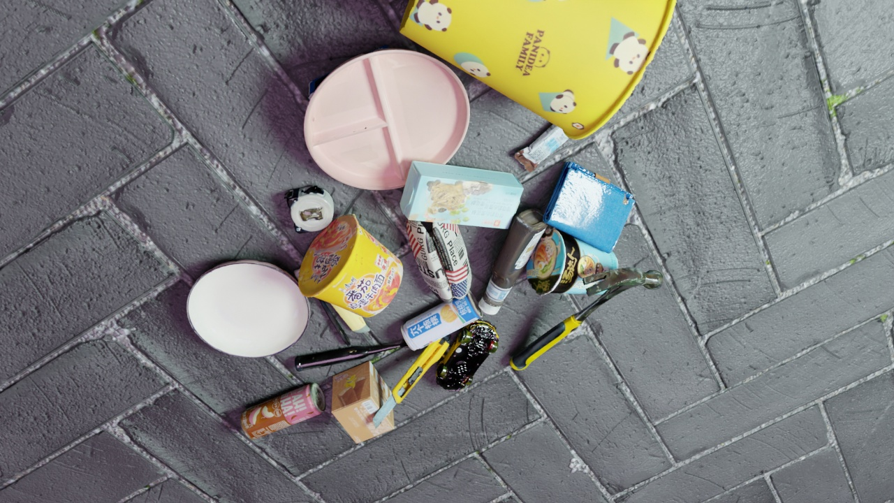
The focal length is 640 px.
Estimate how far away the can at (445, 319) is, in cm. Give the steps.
Edge pixels: (404, 340), (474, 303)
Physical size across the view: about 13.6 cm
Apparent size = sqrt((474 - 404)^2 + (340 - 303)^2) = 79 px
Distance = focal length * physical size / apparent size = 640 * 13.6 / 79 = 110.2 cm
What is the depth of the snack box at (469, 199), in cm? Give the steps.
Edge pixels: (403, 190), (519, 204)
Physical size across the view: about 17.5 cm
Apparent size = sqrt((519 - 403)^2 + (204 - 190)^2) = 117 px
Distance = focal length * physical size / apparent size = 640 * 17.5 / 117 = 95.7 cm
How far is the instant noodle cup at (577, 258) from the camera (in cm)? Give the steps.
Edge pixels: (526, 267), (618, 266)
Physical size across the view: about 15.0 cm
Apparent size = sqrt((618 - 526)^2 + (267 - 266)^2) = 92 px
Distance = focal length * physical size / apparent size = 640 * 15.0 / 92 = 104.3 cm
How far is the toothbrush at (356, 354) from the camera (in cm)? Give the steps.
Edge pixels: (294, 364), (405, 343)
Physical size across the view: about 19.9 cm
Apparent size = sqrt((405 - 294)^2 + (364 - 343)^2) = 113 px
Distance = focal length * physical size / apparent size = 640 * 19.9 / 113 = 112.7 cm
